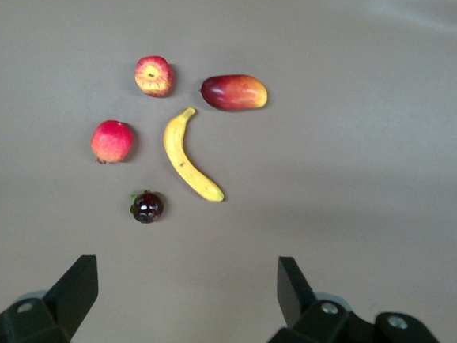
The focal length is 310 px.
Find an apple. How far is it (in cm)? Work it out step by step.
Pixel: (153, 70)
Opposite edges: (154, 56), (154, 96)
Span in pixels = 96 − 56 = 40 px
Real span ≈ 7.1 cm
Distance from the camera = focal length × real span ÷ span in pixels = 310 × 7.1 ÷ 40 = 55.0 cm
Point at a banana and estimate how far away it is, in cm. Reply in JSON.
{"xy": [199, 182], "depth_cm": 58.7}
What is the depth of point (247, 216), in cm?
62.3
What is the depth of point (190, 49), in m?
0.60
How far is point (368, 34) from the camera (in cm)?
58.1
